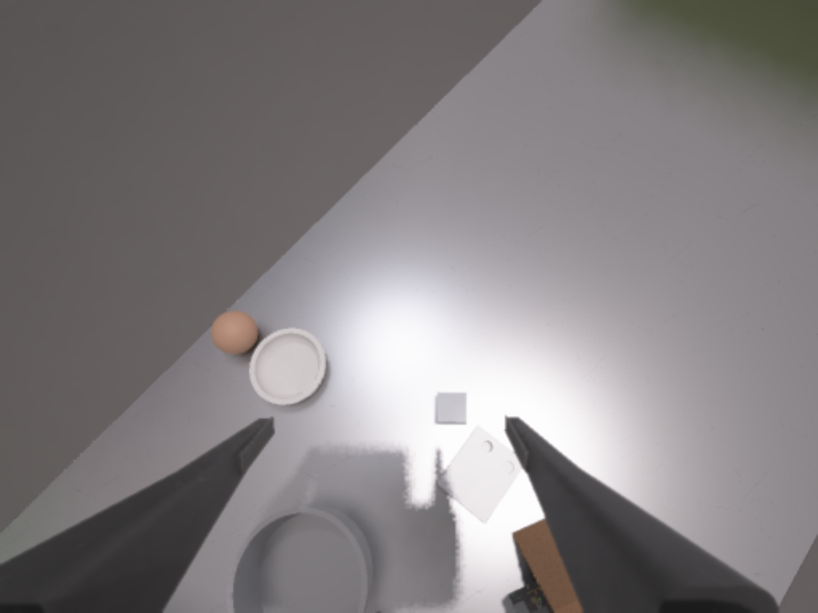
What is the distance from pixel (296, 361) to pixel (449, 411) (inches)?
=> 6
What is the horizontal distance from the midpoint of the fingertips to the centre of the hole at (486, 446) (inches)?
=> 2
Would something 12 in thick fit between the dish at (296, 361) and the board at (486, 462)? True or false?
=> false
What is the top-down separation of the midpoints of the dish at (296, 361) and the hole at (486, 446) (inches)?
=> 8
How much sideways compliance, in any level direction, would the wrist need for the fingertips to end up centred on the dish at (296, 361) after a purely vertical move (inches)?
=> 6
